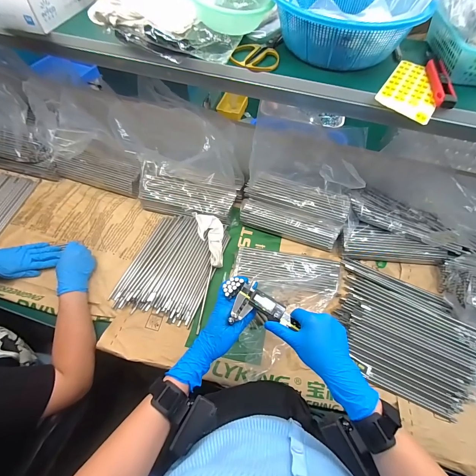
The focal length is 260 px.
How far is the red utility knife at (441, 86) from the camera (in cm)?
45.8
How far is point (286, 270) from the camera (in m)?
0.68
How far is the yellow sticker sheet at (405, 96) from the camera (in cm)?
46.7
